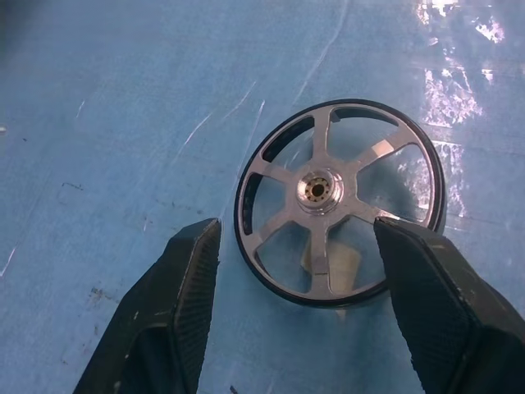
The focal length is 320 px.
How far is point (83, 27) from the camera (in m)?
0.239
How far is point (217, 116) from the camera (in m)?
0.181
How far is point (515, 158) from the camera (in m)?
0.132
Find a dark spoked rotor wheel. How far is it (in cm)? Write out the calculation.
Pixel: (321, 199)
Opposite edges: (262, 283), (409, 119)
Span in the image = sqrt((409 - 262)**2 + (283 - 119)**2) = 220 px
Real span ~ 8.8 cm
Depth = focal length * real span / span in the image = 320 * 8.8 / 220 = 12.8 cm
